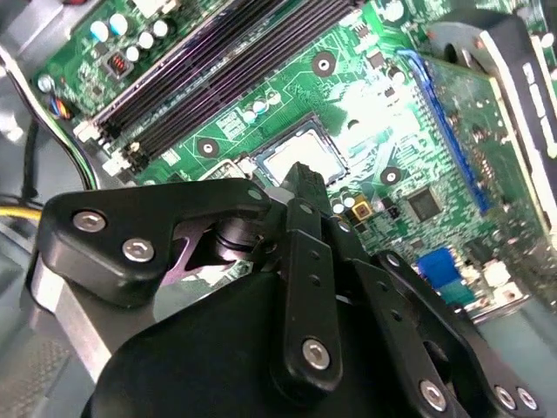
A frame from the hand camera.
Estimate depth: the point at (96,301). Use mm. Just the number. 69
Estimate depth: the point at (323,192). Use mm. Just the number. 153
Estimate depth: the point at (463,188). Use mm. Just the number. 206
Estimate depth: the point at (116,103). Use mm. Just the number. 165
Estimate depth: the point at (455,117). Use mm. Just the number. 156
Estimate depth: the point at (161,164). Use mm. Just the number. 197
